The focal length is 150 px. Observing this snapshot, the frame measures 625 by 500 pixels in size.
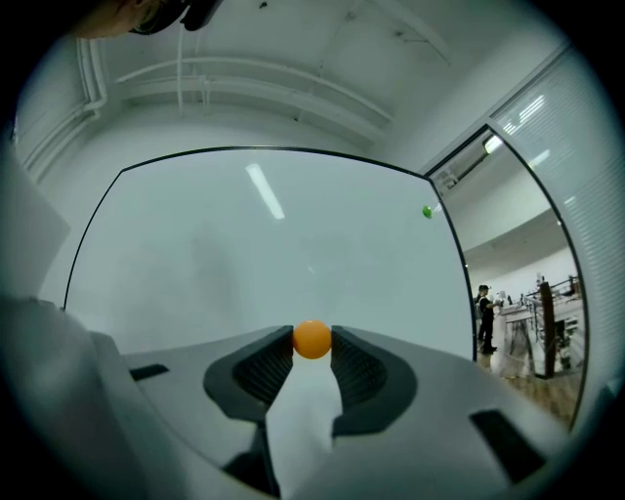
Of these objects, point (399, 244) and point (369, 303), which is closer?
point (369, 303)

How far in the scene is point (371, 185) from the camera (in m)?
0.339

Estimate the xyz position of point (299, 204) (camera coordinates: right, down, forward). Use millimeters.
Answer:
(-29, -91, 282)

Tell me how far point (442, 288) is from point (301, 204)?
35.0 centimetres

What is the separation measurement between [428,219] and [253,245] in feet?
1.371

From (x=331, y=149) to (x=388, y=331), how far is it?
1.840m

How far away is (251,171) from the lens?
305 mm

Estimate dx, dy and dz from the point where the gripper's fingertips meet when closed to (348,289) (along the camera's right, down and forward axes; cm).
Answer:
(6.2, 1.0, 12.3)

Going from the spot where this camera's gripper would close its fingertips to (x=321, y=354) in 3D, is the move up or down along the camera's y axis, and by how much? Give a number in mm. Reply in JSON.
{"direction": "down", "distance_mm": 26}

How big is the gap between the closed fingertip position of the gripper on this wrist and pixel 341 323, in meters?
0.125

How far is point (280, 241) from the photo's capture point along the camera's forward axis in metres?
0.246

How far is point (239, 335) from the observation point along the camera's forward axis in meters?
0.181

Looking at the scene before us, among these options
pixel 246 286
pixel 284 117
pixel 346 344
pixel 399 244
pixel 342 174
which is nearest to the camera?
pixel 346 344

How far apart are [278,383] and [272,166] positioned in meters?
0.386

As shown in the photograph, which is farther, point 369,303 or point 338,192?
point 338,192

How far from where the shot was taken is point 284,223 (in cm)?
26.1

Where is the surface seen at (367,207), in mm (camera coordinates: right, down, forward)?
(118, -94, 305)

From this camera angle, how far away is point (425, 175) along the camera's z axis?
103.2 centimetres

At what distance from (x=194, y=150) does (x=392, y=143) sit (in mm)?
1941

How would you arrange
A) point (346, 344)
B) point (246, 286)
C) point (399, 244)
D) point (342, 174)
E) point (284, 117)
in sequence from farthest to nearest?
point (284, 117), point (342, 174), point (399, 244), point (246, 286), point (346, 344)

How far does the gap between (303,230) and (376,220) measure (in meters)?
0.158

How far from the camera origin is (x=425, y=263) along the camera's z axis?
0.271 m

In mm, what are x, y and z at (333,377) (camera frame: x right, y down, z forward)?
(28, 184, 174)

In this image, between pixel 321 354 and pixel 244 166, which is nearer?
pixel 321 354

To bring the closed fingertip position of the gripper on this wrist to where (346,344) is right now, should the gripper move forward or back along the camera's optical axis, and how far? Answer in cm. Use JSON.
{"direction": "back", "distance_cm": 2.3}

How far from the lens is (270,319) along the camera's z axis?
19.6 cm

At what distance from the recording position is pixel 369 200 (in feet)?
1.032
